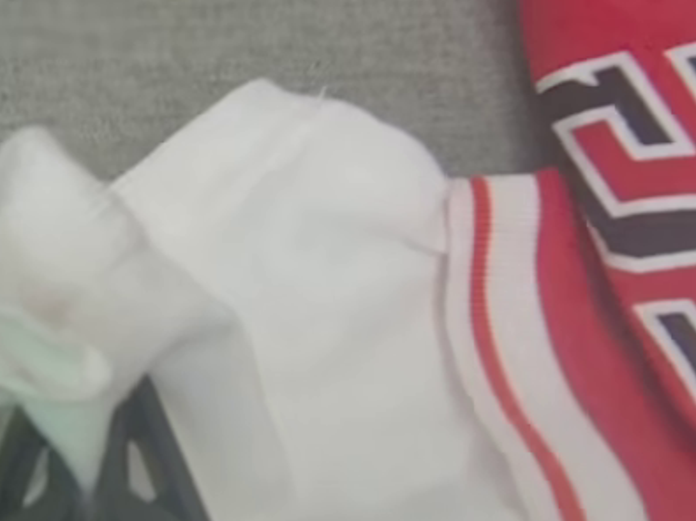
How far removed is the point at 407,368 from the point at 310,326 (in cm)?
1.9

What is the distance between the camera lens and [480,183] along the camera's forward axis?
0.17 m

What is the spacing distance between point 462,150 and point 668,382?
0.190 feet

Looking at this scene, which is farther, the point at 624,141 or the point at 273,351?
the point at 624,141

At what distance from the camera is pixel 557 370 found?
0.16 metres

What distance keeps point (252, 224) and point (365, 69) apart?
0.05m

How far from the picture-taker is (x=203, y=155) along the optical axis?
15.1 cm

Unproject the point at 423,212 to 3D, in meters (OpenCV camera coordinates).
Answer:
(0.012, -0.008, 0.160)

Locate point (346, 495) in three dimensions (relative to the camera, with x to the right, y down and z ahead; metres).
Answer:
(0.000, 0.038, 0.141)

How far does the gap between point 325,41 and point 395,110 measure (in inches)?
0.76

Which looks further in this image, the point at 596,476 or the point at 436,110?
the point at 436,110

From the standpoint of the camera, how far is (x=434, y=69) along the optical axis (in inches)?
7.29

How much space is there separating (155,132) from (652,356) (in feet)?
0.30

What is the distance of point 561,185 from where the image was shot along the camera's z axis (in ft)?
0.57

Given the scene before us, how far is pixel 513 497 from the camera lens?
152mm

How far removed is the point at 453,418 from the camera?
6.05 inches

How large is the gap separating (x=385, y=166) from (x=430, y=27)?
44mm

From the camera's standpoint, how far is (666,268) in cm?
15.9

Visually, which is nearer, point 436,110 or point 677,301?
point 677,301

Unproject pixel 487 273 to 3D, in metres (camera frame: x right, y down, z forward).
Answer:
(0.023, 0.003, 0.162)

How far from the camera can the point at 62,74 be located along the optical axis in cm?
15.1
